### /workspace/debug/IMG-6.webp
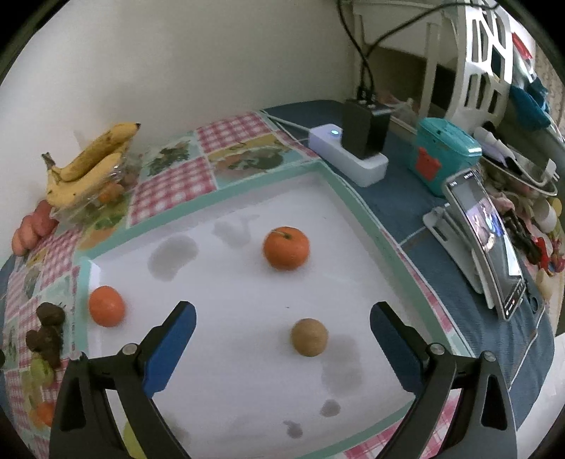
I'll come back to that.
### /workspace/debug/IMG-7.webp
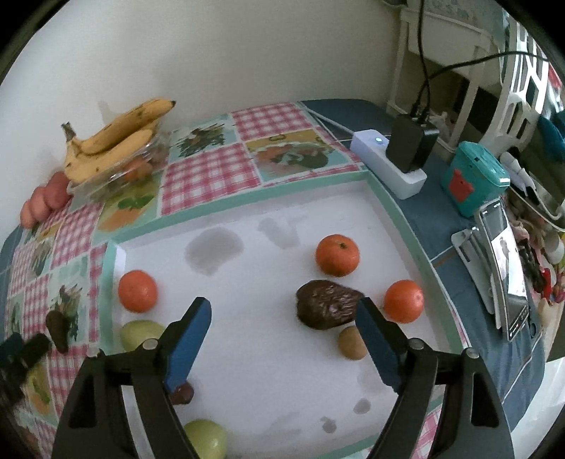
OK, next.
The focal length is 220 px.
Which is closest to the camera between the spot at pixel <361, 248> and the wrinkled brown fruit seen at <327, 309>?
Weighing the spot at pixel <361, 248> against the wrinkled brown fruit seen at <327, 309> for camera distance, the nearer is the wrinkled brown fruit seen at <327, 309>.
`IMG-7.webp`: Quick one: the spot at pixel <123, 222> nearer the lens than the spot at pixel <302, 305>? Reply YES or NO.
NO
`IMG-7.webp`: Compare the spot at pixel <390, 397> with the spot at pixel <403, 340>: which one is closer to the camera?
Comparing how far the spot at pixel <390, 397> and the spot at pixel <403, 340> are from the camera, the nearer is the spot at pixel <403, 340>.
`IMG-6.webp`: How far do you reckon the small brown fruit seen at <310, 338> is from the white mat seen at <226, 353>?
Going straight from the small brown fruit seen at <310, 338> to the white mat seen at <226, 353> covers 2.6 inches.
